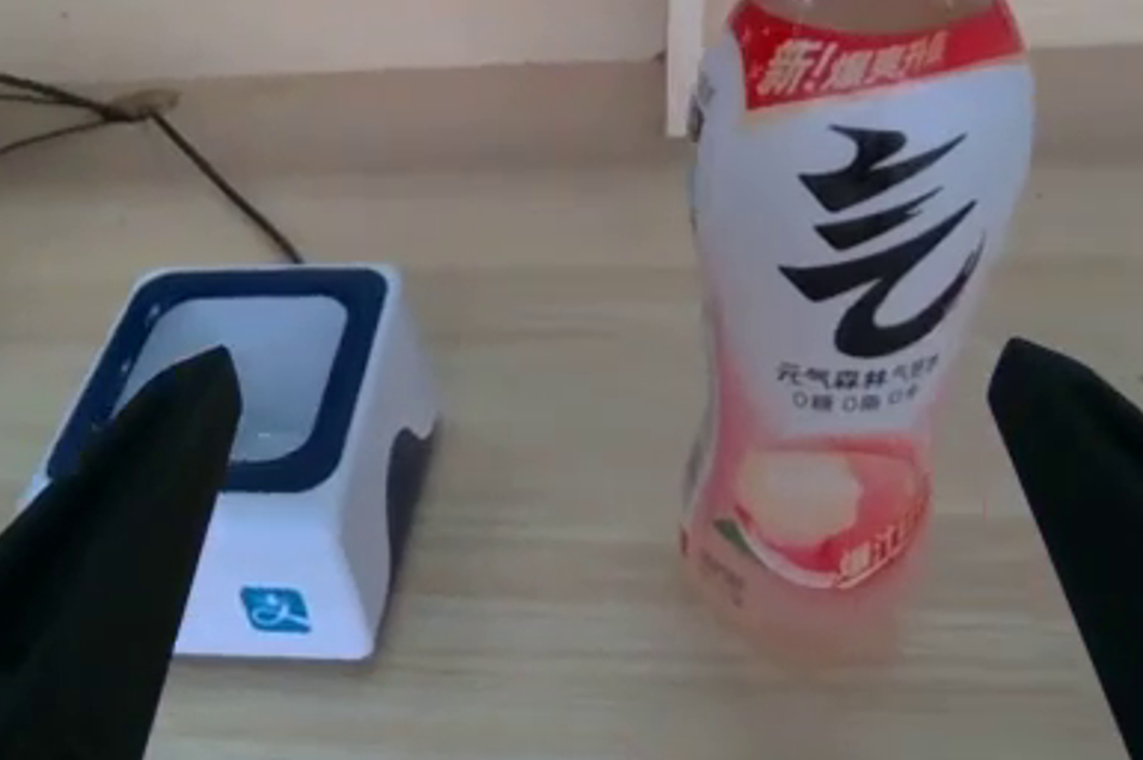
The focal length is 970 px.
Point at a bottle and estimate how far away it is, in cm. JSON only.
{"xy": [862, 117], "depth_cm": 15.9}
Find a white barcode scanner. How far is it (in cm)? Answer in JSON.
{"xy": [313, 328], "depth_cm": 29.4}
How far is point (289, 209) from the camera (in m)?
0.479
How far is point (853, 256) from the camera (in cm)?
17.7
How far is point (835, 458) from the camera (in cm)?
21.7
